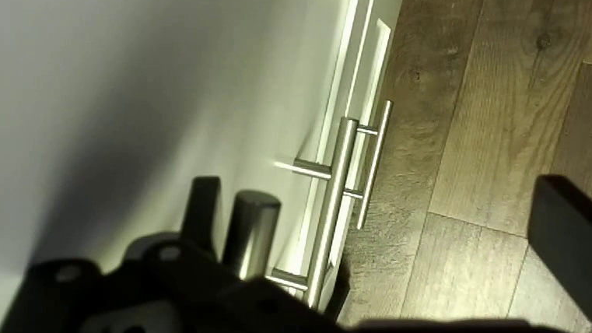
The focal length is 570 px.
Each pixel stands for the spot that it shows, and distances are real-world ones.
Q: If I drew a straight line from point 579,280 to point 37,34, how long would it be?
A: 13.2 centimetres
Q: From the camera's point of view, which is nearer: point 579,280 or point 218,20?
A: Point 579,280
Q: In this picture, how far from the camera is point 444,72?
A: 89.5 centimetres
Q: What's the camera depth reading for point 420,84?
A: 90.6 centimetres
